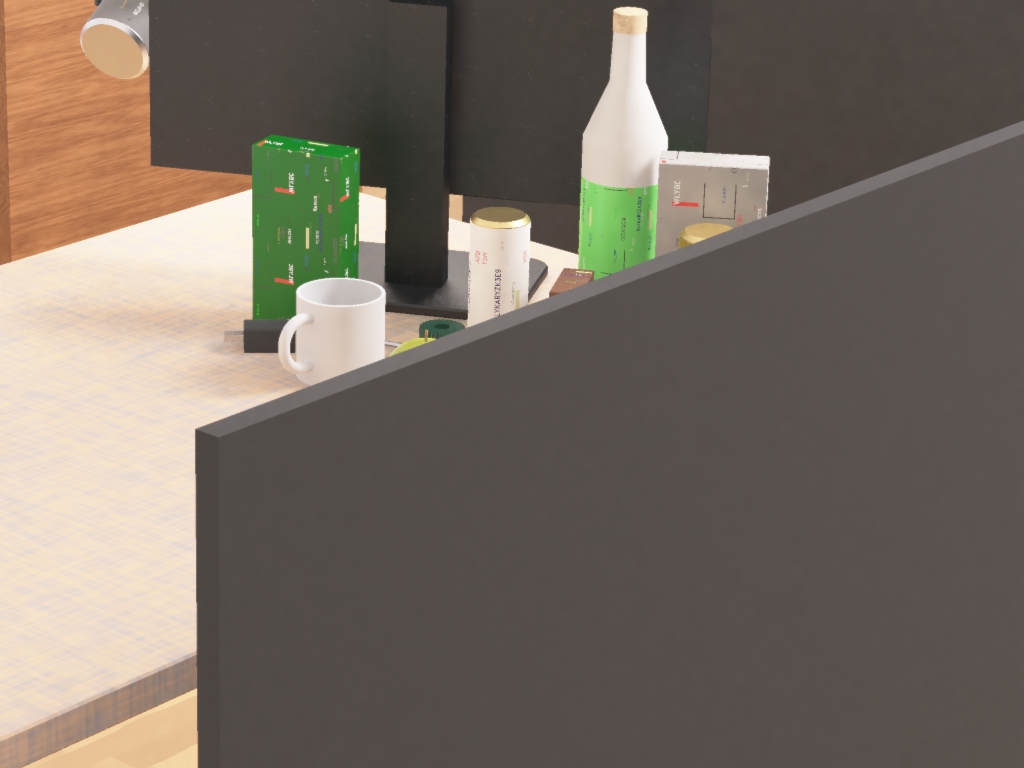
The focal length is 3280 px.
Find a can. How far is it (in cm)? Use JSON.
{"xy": [498, 262], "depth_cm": 286.6}
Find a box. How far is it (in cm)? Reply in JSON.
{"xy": [301, 220], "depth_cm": 293.4}
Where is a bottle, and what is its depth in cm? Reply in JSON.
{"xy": [621, 159], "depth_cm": 289.9}
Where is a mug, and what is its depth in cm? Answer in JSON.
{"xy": [334, 329], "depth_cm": 282.0}
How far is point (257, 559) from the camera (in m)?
2.025
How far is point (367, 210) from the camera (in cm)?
331.9
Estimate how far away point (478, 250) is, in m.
2.869
